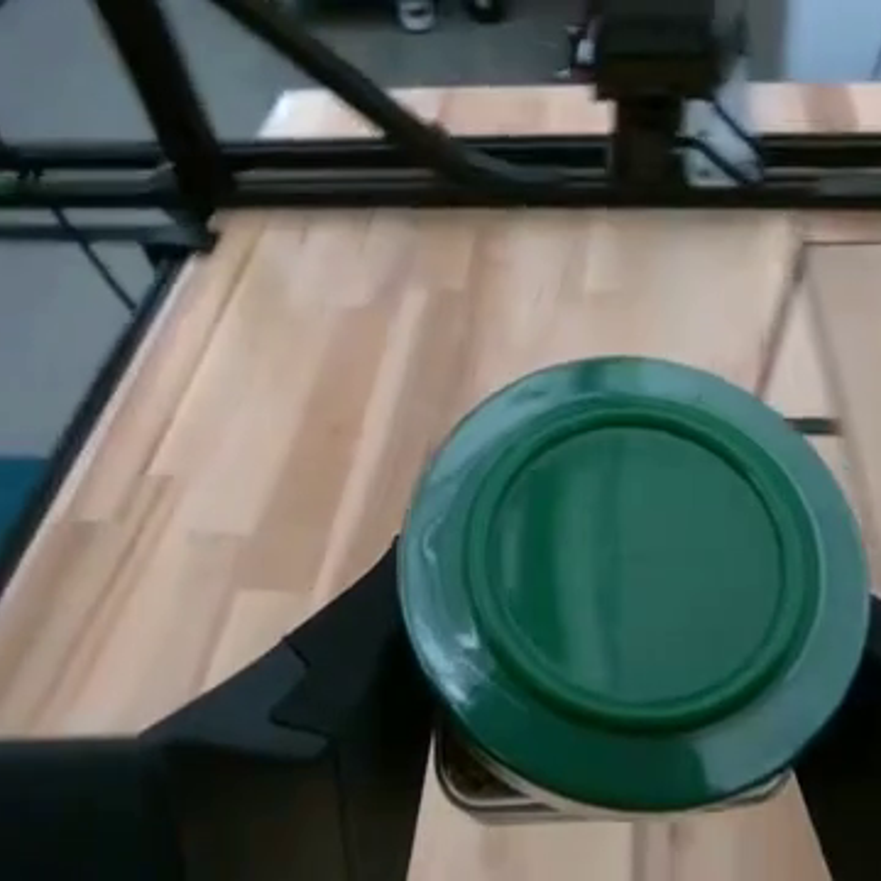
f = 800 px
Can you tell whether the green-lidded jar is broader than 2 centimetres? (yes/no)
yes
